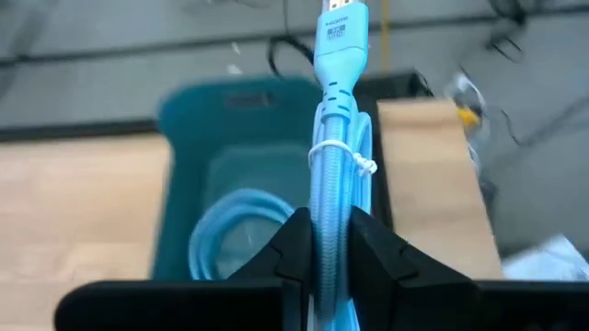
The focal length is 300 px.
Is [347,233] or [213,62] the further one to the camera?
[213,62]

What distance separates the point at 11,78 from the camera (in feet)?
5.812

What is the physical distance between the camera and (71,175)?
422mm

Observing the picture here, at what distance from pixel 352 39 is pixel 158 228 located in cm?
26.8

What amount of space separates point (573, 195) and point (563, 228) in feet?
0.503

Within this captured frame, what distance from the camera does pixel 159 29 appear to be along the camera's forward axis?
1.809 meters

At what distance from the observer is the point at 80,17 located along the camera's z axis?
6.435 ft

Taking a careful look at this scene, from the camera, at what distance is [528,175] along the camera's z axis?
47.00 inches

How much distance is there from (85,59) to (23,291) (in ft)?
6.196

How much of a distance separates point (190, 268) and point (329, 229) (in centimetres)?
28.4

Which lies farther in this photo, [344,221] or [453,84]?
[453,84]

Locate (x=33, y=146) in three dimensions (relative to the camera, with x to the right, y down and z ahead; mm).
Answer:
(-402, -32, 451)

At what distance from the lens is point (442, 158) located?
0.370m

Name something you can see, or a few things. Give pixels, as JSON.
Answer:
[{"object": "bundled light-blue cable", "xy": [335, 138]}]

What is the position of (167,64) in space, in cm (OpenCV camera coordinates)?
(-72.8, -58.1, 167.3)

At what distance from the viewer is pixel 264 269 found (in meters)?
0.061

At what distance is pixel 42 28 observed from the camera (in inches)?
77.10

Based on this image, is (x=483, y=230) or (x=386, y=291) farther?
(x=483, y=230)
